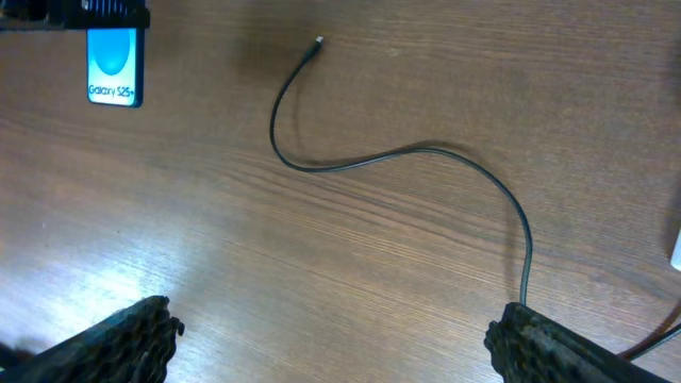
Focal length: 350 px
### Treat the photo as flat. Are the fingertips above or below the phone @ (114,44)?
The fingertips appear below the phone @ (114,44) in the photo.

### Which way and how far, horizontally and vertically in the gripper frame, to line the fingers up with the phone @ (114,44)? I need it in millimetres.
It's 207 millimetres left and 63 millimetres up.

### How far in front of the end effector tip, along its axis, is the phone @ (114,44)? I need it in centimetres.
Roughly 26.8 centimetres ahead of the tips.

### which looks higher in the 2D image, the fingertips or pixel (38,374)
The fingertips are higher in the 2D image.

